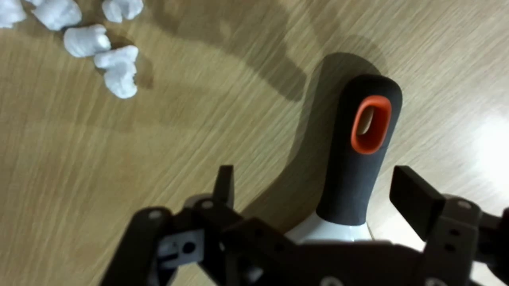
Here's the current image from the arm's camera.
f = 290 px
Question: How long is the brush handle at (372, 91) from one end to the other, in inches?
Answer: 4 in

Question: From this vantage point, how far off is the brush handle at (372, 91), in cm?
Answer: 17 cm

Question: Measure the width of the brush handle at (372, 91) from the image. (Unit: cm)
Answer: 3 cm

